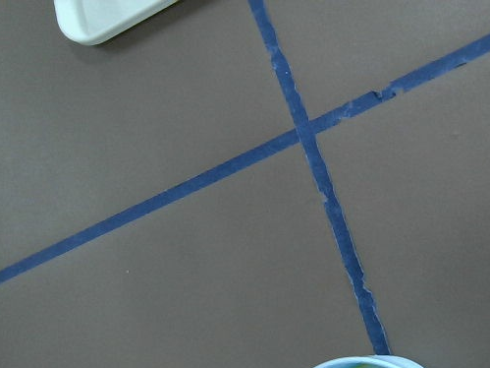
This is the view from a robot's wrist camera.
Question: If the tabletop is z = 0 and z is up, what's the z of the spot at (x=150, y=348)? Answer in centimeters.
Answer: 0.0

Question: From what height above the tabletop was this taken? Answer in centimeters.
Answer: 25.9

